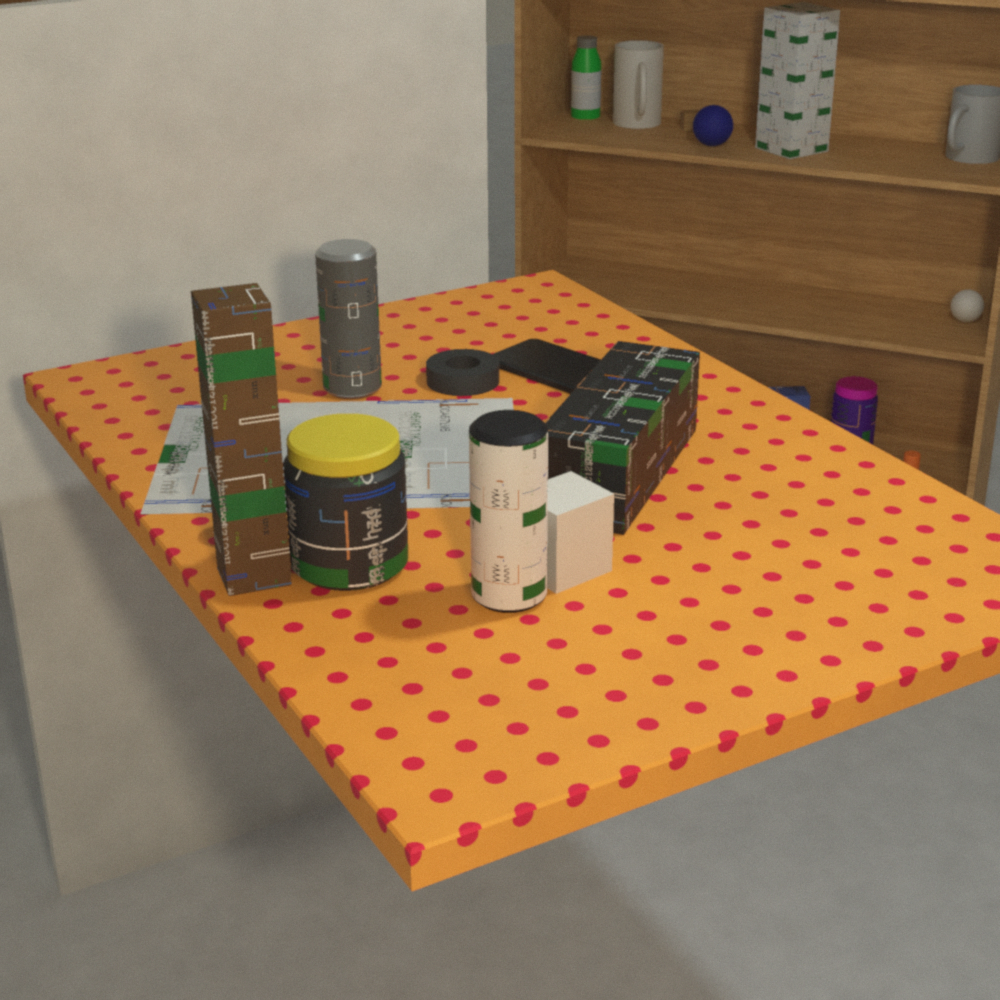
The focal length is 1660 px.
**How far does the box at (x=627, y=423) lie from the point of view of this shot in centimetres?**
Roughly 125.4 cm.

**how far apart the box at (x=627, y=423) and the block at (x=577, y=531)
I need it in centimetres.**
Close to 12.8 cm.

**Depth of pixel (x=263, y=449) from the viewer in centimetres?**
It's 113.1 cm away.

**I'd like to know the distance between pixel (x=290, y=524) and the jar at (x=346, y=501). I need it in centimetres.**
About 5.7 cm apart.

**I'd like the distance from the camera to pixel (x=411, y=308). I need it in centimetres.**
The depth is 168.7 cm.

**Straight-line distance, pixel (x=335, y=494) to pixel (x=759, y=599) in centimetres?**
Around 30.5 cm.

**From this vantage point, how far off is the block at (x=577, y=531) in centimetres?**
It's roughly 116.3 cm from the lens.

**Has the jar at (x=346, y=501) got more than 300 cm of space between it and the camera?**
no

